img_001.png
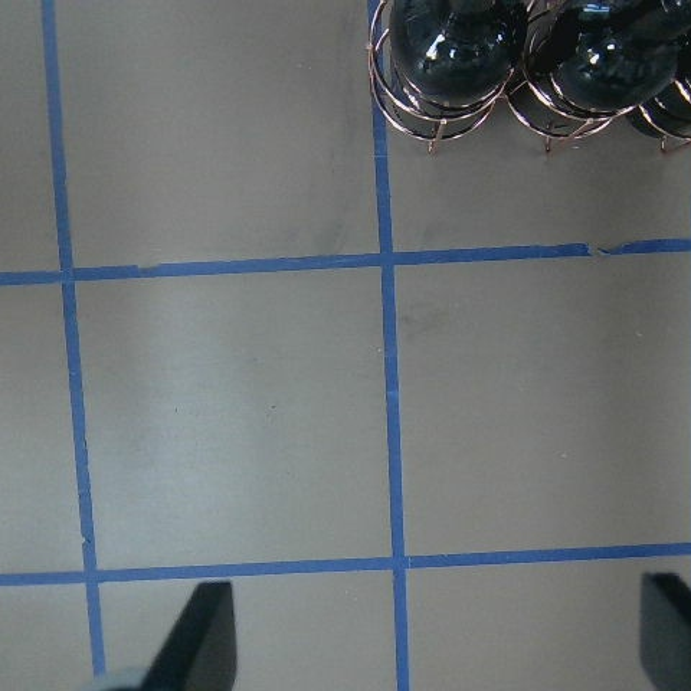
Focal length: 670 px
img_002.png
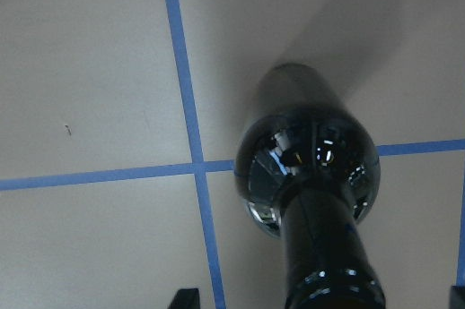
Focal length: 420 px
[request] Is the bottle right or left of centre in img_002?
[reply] right
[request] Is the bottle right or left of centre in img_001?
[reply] right
